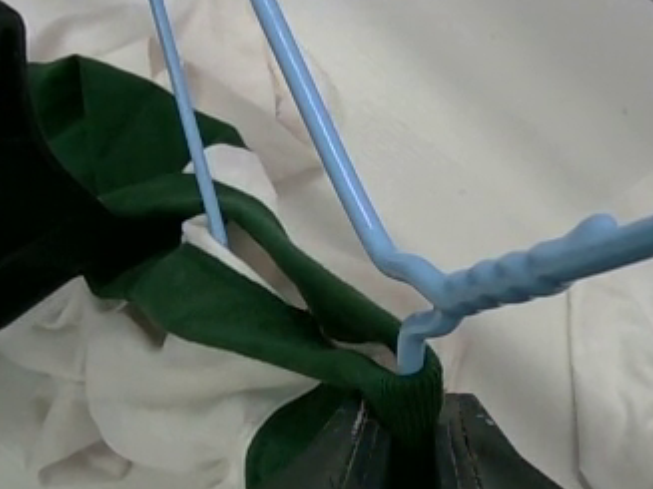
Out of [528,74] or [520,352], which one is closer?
[520,352]

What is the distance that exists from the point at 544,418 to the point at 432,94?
209mm

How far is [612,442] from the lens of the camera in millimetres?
410

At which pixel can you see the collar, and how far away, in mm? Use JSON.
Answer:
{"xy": [210, 292], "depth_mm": 220}

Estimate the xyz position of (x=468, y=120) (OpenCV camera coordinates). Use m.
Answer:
(0.089, -0.076, 0.488)

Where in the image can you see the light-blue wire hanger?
(318, 120)

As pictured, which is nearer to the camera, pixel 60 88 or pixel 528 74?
pixel 60 88

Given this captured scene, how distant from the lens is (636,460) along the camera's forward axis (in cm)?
40.5

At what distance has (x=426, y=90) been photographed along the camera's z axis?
1.616 ft

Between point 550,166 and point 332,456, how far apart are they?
0.410 metres

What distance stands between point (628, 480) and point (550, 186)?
18.0 cm

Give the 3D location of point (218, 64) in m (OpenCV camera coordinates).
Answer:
(-0.061, -0.103, 0.472)

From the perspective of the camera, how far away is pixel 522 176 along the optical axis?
1.564 ft

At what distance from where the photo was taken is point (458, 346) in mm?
429

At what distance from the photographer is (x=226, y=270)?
0.224 m

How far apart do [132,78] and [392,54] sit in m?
0.185

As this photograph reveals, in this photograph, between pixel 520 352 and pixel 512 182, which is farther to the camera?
pixel 512 182

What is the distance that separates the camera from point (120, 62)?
0.450m

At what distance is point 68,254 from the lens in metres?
0.271
